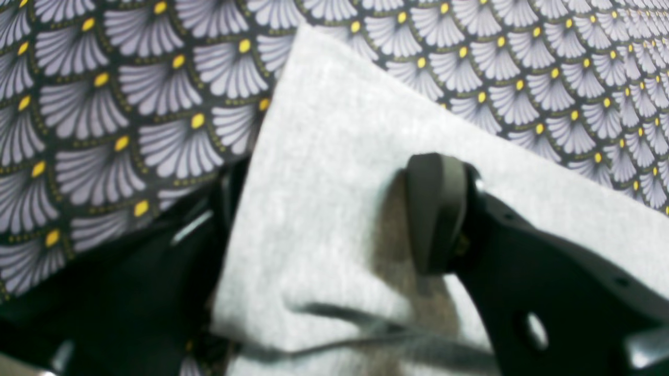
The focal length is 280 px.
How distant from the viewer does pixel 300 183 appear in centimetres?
9.1

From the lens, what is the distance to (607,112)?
149 millimetres

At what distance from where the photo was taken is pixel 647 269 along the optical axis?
0.479 ft

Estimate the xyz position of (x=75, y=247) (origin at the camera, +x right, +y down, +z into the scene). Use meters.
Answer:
(-0.082, 0.017, 0.086)

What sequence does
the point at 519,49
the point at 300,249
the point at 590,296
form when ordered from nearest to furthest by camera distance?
the point at 590,296 → the point at 300,249 → the point at 519,49

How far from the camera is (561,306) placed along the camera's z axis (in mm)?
62

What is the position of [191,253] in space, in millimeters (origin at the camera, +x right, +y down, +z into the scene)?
(-36, 15, 68)

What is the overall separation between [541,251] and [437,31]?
109 mm

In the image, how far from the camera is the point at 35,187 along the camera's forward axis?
85 mm

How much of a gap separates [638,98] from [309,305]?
0.691ft

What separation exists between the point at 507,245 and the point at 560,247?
0.042ft

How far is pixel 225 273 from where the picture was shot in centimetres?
7.8

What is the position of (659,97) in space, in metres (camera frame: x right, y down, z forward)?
(0.189, -0.055, 0.164)

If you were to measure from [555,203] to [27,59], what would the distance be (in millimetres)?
218

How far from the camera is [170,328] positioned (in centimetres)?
6.6

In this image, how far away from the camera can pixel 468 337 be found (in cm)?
10.1

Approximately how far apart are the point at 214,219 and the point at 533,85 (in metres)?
0.16

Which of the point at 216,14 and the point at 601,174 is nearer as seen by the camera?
the point at 216,14

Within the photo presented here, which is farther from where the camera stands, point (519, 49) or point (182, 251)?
point (519, 49)

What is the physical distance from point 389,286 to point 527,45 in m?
0.14

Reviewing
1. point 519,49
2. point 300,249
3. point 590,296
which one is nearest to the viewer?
point 590,296

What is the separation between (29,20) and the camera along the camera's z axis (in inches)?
3.59

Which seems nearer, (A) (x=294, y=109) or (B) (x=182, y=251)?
(B) (x=182, y=251)
